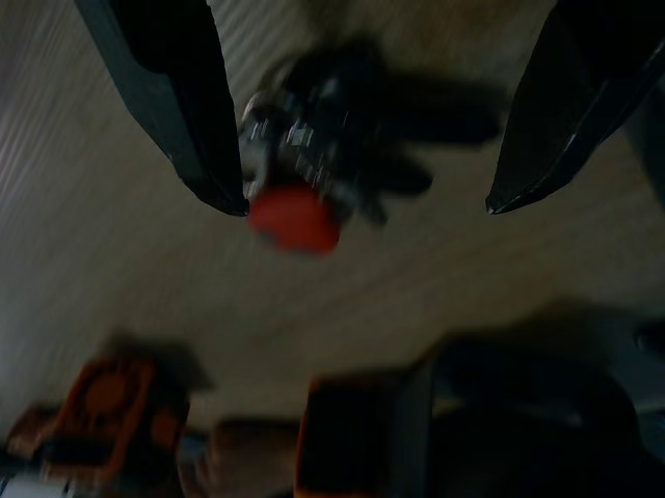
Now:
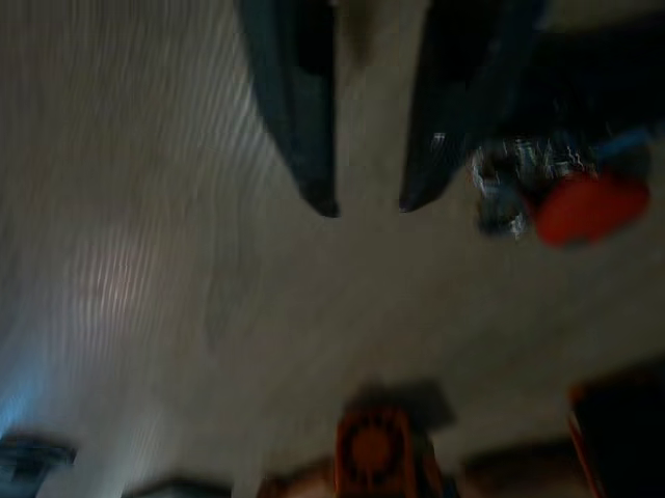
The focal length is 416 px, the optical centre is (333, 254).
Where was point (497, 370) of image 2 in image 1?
[243, 347]
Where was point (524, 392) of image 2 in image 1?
[272, 373]
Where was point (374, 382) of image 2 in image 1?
[126, 331]
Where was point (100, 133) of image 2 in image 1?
out of view
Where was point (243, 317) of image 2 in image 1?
out of view
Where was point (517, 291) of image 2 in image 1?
[244, 276]
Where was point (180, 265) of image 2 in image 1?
out of view
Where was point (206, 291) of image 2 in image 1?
out of view
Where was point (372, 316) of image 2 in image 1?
[106, 264]
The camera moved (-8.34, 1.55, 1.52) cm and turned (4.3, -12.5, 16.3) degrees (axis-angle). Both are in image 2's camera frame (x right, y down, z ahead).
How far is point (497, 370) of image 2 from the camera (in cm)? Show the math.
Same point in image 1: (243, 347)
Lens distortion: small
With the camera's turn undone = (243, 347) rotated by (-4.3, 12.5, -16.3) degrees = (367, 387)
Shift in x = 367 - 497 = -130 px
Pixels from centre = 367 - 333 = 34 px
Depth = (focal length · move right - pixels from centre · move ahead) / shift = (416 · (-8.34) - 34 · 1.52) / (-130) = (-3469.44 - 51.68) / (-130) = -3521.12 / (-130) = 27.1 cm
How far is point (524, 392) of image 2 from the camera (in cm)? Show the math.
Same point in image 1: (272, 373)
Lens distortion: small
With the camera's turn undone = (272, 373) rotated by (-4.3, 12.5, -16.3) degrees = (403, 407)
Shift in x = 403 - 524 = -121 px
Pixels from centre = 403 - 333 = 70 px
Depth = (focal length · move right - pixels from centre · move ahead) / shift = (416 · (-8.34) - 70 · 1.52) / (-121) = (-3469.44 - 106.4) / (-121) = -3575.84 / (-121) = 29.6 cm
